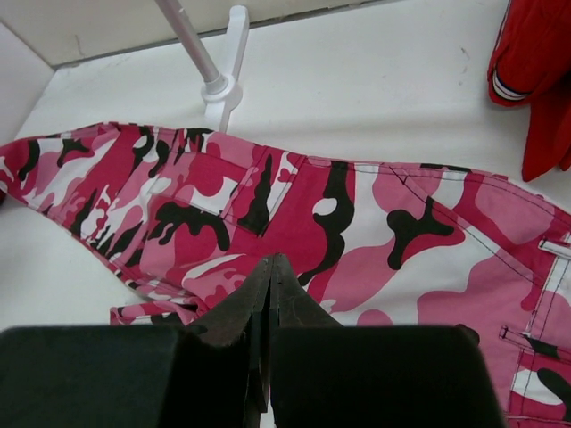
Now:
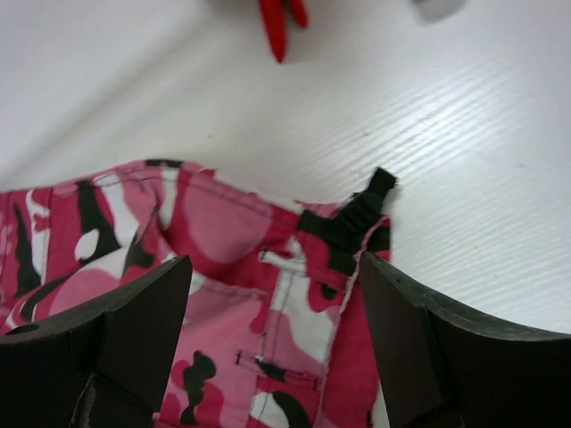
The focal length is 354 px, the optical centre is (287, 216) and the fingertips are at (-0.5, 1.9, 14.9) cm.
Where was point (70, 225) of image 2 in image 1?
[314, 187]
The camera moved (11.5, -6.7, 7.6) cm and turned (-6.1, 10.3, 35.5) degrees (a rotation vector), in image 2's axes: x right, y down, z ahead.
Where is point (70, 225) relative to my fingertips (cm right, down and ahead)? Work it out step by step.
Match in image 1: (314, 187)
Lens distortion: small
Corrected for the turn = (314, 187) rotated by (6.1, -10.3, -35.5) degrees = (220, 159)
Shift in x = 220 - 70 = 150 px
Pixels from centre = 220 - 287 = -67 px
Depth = (focal length × move right - pixels from centre × move ahead) / shift = (354 × 11.5 - (-67) × 7.6) / 150 = (4071 - (-509.2)) / 150 = 4580.2 / 150 = 30.5 cm
Right of the camera ≈ -18.9 cm
Down from the camera ≈ 0.7 cm
From the fingertips = (right, down, depth) - fingertips = (-18.9, 0.7, 30.5) - (-0.5, 1.9, 14.9) = (-18.4, -1.2, 15.6) cm
Between the fingers? no
